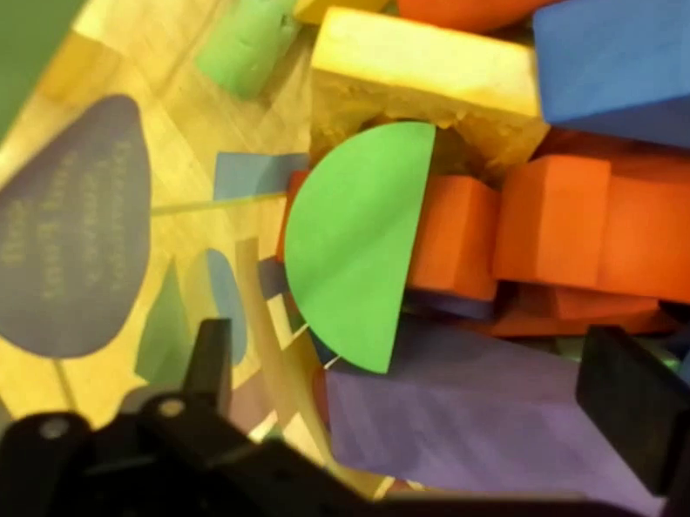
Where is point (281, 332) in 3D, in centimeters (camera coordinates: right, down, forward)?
(-2.3, 2.8, 23.4)

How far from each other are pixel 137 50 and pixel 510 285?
25.5cm

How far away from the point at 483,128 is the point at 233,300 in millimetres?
97

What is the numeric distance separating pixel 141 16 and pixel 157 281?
25.6cm

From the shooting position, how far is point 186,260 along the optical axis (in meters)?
0.182

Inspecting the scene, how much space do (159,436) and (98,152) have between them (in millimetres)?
69

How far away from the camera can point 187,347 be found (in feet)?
0.573

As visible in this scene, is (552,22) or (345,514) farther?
(552,22)

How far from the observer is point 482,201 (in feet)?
0.692

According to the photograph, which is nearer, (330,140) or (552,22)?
(552,22)

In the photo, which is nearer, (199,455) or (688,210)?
(199,455)

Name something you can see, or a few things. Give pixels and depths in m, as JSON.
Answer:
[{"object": "blue block", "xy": [682, 49], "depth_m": 0.180}, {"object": "yellow block", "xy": [431, 67], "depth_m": 0.198}, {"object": "purple block", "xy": [466, 422], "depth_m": 0.212}, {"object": "green half-round block", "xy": [356, 248], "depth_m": 0.203}]

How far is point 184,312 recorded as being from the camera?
0.582ft

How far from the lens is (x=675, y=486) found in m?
0.092

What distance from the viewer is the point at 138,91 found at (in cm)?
36.6

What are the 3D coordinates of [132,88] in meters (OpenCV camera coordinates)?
(-0.124, -0.100, 0.367)

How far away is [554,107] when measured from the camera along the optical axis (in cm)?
19.1

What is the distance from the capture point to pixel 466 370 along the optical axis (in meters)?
0.225
